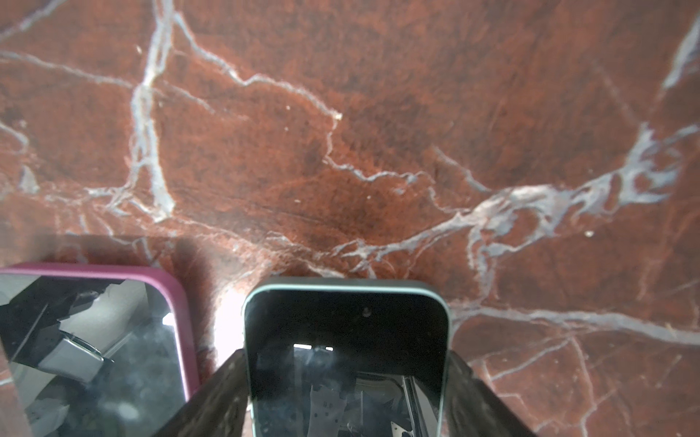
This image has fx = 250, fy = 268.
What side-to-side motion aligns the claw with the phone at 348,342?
0.004 m to the right
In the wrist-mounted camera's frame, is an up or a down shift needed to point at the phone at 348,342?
up
